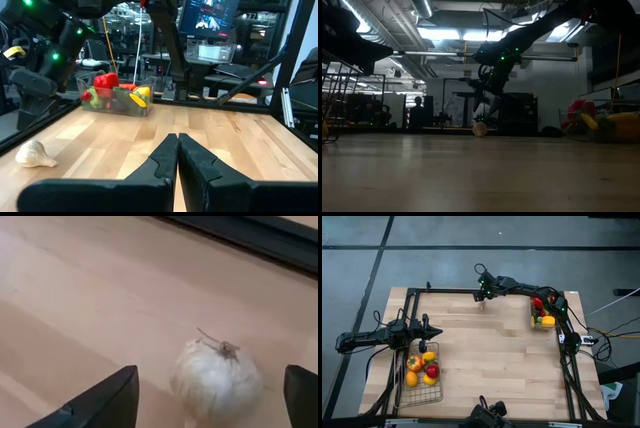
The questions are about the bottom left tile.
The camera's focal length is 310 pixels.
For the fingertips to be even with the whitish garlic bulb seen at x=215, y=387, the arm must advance 32 mm.
